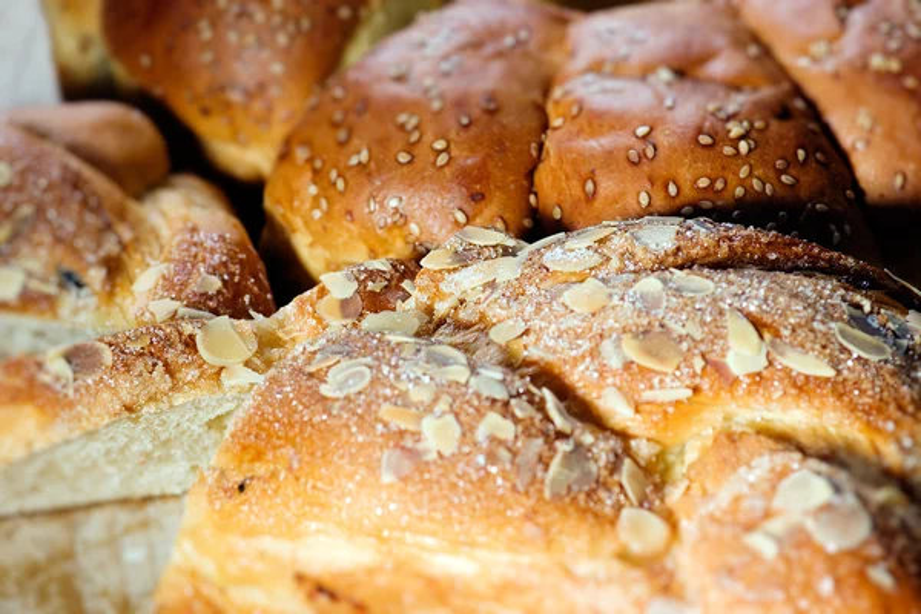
Find the depth of the almond flake at (798, 359). Tell me briefly.

Approximately 302mm.

Please determine how far apart the almond flake at (798, 359) and pixel (402, 387) are. Tell me briefly.

That's roughly 93mm.

Pixel (610, 481) — depth? Tell me briefly.

Maybe 295mm.

Could you estimate how far pixel (402, 387) is from the camera? Tell me briefly.

305mm from the camera.

How far from the camera would you say pixel (484, 257) is? Tell me briefly.

Roughly 355mm from the viewpoint.

Find the real distance, not the image one, between pixel (355, 502) and pixel (610, 481). Tell me briefly.

It comes to 58mm.

Is pixel (355, 502) nearer than 130mm to the camera or not?

No.

